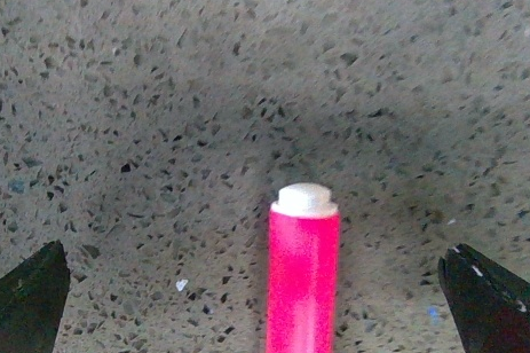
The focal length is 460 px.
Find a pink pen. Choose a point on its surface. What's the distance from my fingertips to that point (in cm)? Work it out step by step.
Where the fingertips would meet: pixel (246, 257), depth ~ 10.0 cm
Pink pen: pixel (303, 218), depth ~ 10.1 cm
Ahead = object depth - fingertip depth = 10.1 - 10.0 = 0.1 cm
Right of the fingertips ~ 1.3 cm
Down from the fingertips ~ -0.8 cm
Distance = sqrt(ahead**2 + right**2 + down**2) = sqrt(0.1**2 + 1.3**2 + (-0.8)**2) = 1.5 cm
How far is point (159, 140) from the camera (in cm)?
11.1
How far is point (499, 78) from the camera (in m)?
0.109
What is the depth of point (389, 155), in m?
0.111
